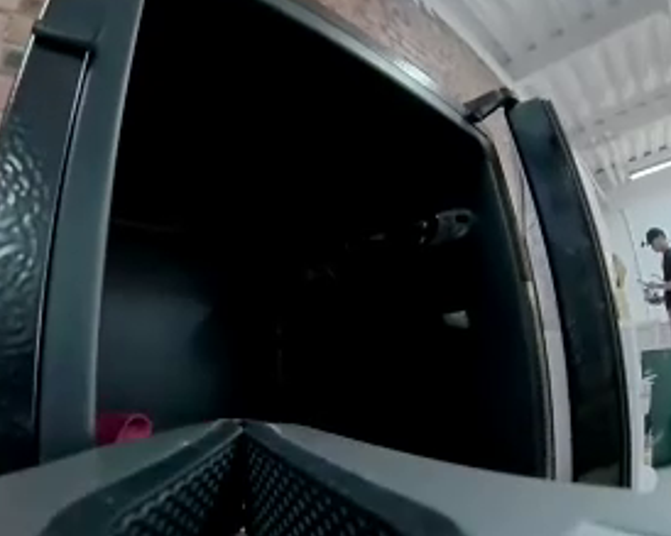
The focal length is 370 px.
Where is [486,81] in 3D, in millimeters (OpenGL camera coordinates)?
(917, 1053, -2022)

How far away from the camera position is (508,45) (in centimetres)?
262.8

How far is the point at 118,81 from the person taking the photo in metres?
0.097

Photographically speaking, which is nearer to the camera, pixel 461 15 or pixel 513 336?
pixel 513 336

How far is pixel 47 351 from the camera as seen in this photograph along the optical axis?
0.229ft

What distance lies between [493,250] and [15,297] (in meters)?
0.340

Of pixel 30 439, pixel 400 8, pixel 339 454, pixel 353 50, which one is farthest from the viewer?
pixel 400 8

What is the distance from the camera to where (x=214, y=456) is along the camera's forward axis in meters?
0.093

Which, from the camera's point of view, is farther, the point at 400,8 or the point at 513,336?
the point at 400,8

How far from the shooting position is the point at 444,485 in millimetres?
75

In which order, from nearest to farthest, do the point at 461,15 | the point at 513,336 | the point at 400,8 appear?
the point at 513,336
the point at 400,8
the point at 461,15

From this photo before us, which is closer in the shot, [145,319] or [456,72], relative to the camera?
[145,319]

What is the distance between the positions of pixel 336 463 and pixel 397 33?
152.3cm

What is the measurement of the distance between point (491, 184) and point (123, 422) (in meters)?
0.363

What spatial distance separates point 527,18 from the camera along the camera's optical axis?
7.755 feet

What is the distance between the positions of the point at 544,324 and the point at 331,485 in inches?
11.66

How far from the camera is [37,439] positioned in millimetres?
64

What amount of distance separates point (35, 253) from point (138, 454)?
0.059 meters

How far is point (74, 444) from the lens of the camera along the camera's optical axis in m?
0.070

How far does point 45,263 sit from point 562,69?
12.917 ft

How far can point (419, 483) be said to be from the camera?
7.7 cm

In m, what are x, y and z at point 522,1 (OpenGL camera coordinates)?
(1.406, 1.798, -2.202)

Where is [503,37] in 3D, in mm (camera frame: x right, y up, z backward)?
(1366, 1710, -2545)
